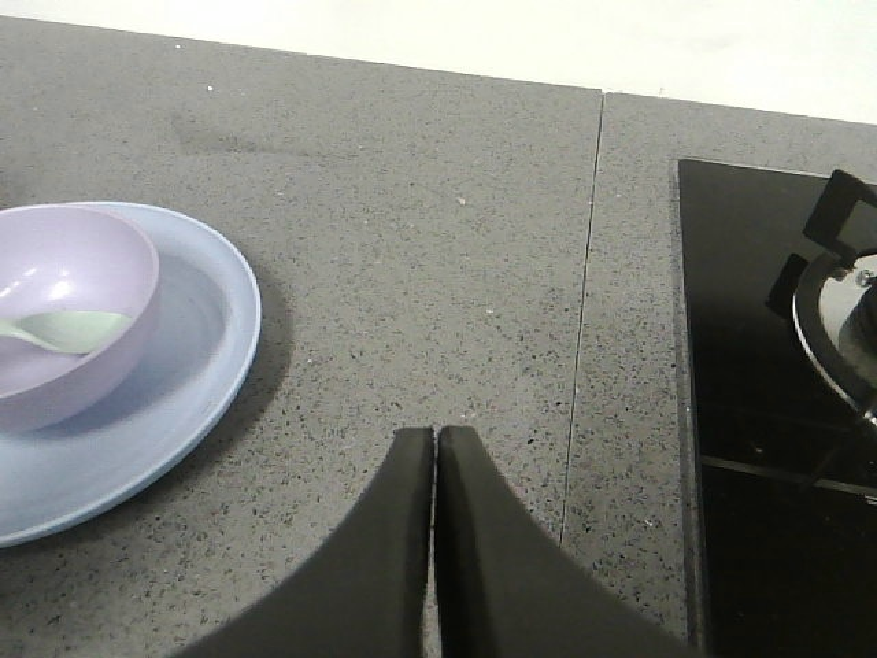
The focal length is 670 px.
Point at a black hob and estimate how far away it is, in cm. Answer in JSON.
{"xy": [787, 483], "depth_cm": 32.1}
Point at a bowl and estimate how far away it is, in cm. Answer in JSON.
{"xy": [69, 257], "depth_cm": 38.5}
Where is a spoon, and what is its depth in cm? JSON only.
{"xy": [71, 332], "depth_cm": 36.0}
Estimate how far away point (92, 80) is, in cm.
61.3
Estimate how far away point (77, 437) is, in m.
0.320
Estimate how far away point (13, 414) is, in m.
0.289
